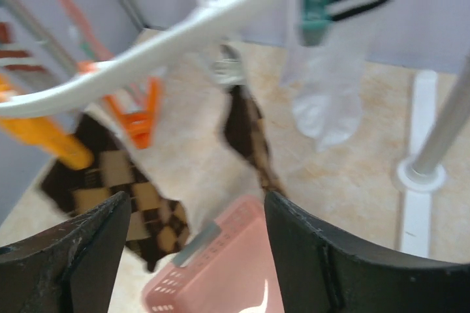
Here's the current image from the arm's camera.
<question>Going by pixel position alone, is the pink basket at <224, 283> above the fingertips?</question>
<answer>no</answer>
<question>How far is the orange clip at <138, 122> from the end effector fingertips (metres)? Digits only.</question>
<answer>0.07</answer>
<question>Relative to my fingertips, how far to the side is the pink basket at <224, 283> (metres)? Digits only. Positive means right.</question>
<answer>+0.03</answer>
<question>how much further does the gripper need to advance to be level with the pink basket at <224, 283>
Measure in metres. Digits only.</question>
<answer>0.05</answer>
